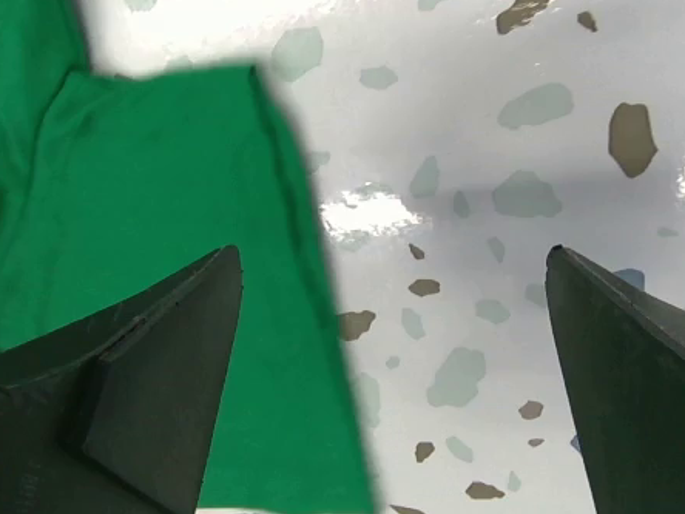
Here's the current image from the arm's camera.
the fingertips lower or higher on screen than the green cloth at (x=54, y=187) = lower
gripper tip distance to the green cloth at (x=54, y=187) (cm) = 15.3
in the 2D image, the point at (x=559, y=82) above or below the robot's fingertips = above
